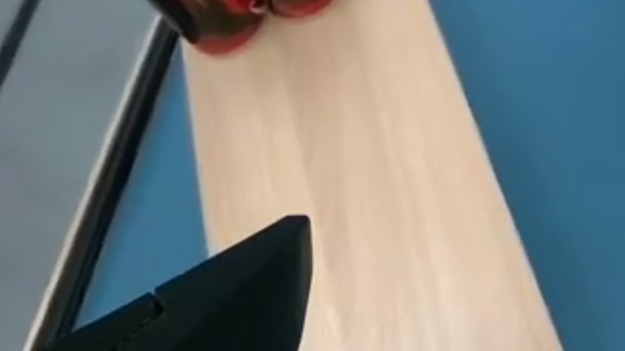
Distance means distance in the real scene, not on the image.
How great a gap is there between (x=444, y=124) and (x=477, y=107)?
0.176 metres

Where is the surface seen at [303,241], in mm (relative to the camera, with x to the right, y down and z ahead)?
(-1, 11, 104)

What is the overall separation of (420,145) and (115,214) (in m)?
0.354

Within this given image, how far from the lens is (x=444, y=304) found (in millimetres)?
367

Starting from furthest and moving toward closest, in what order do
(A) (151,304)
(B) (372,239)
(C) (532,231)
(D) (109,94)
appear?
1. (D) (109,94)
2. (C) (532,231)
3. (B) (372,239)
4. (A) (151,304)

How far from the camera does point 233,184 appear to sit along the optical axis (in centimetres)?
45.1

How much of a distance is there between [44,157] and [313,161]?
5.140 feet

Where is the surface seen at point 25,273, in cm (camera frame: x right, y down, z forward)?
(-68.9, 23.7, 169.1)

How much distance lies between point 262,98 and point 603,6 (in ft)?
1.148

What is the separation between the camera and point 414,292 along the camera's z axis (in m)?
0.378

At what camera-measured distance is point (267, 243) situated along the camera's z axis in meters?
0.097

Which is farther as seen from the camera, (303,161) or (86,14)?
(86,14)

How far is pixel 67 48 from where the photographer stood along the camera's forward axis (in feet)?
6.528

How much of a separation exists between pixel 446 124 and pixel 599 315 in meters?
0.218

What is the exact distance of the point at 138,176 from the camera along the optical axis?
65.9cm

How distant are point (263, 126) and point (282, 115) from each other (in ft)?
0.052

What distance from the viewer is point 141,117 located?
26.55 inches

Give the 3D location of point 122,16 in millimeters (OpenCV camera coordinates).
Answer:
(-558, -482, 1970)

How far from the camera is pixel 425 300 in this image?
1.225 feet

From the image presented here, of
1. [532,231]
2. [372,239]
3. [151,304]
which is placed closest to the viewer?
[151,304]

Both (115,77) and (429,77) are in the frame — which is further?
(115,77)

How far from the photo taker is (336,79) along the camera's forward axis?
1.498 feet

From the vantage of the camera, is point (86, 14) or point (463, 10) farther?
point (86, 14)
